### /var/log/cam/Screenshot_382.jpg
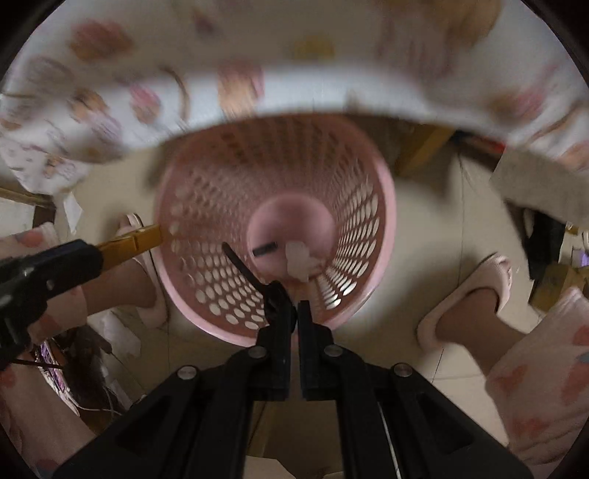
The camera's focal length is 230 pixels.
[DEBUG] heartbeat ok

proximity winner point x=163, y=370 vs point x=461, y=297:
point x=461, y=297
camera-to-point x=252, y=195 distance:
37 cm
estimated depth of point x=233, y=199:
34 cm
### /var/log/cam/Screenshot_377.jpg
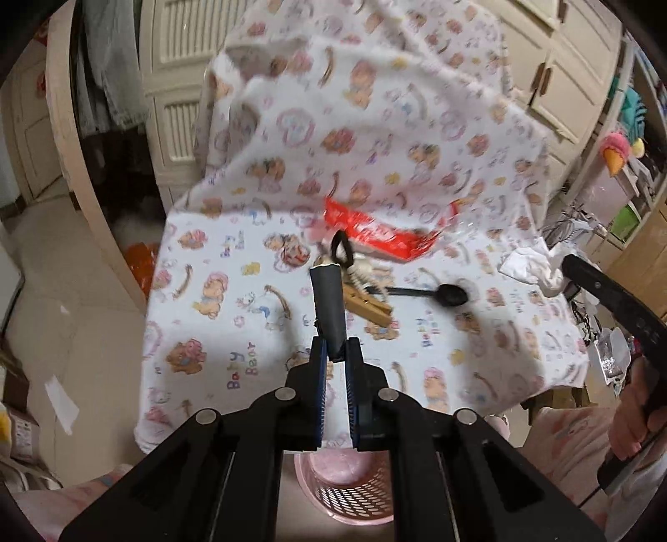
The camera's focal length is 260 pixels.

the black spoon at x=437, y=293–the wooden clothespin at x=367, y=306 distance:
9 cm
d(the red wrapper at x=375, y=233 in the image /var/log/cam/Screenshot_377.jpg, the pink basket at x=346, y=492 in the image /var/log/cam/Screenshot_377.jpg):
51 cm
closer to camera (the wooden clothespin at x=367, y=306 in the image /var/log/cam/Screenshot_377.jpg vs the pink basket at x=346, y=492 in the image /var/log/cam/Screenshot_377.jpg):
the wooden clothespin
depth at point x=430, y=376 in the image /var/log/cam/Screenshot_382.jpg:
36 cm
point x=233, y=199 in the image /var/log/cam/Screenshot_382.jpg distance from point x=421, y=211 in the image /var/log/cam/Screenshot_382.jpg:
34 cm
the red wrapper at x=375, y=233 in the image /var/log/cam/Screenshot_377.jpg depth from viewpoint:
27 cm
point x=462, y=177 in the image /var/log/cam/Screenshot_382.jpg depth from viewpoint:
36 cm
